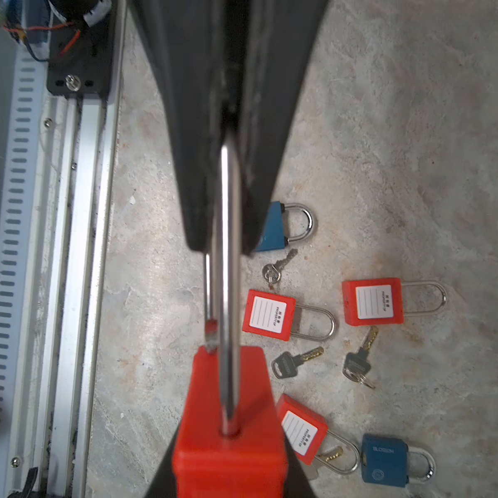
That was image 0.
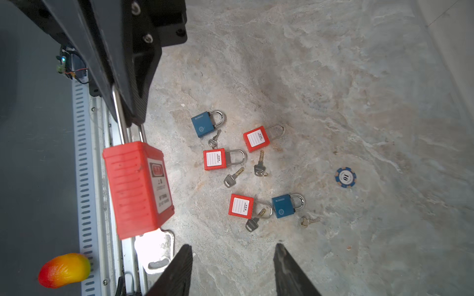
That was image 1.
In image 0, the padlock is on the right.
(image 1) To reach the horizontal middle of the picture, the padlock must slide right.
